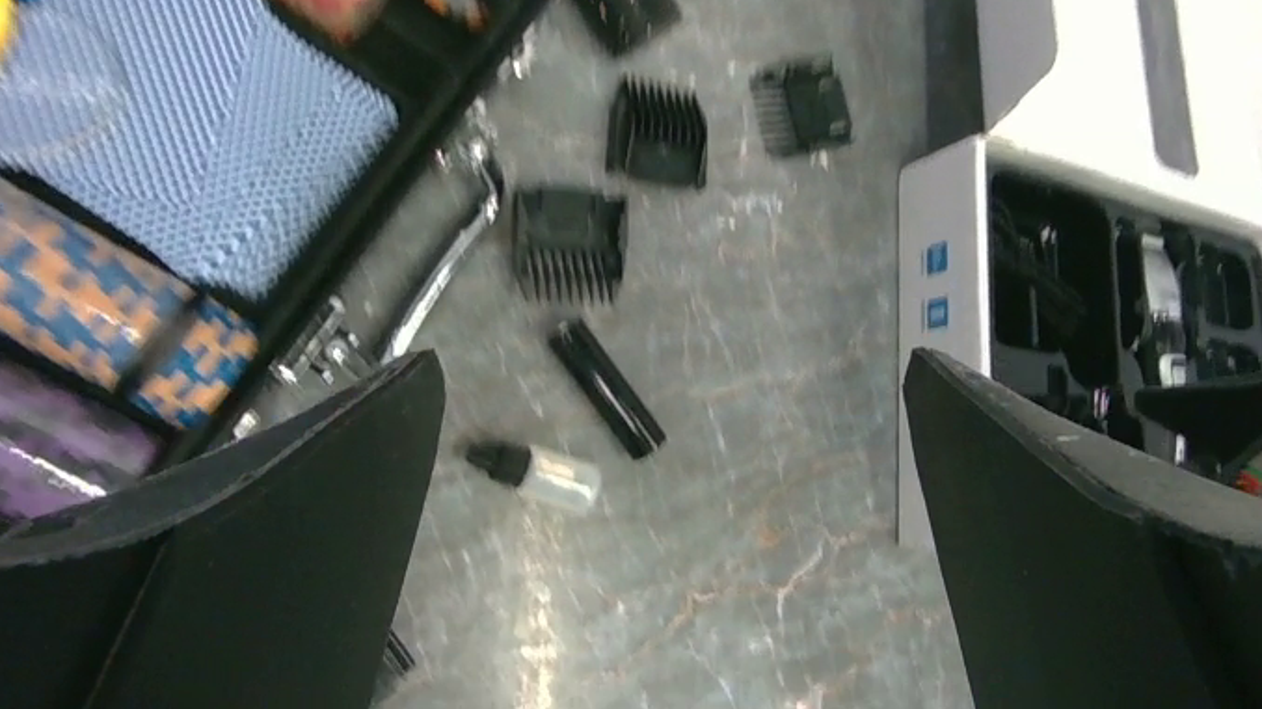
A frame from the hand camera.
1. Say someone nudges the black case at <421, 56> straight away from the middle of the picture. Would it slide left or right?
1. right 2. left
2
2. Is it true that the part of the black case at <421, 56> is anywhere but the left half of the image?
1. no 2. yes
1
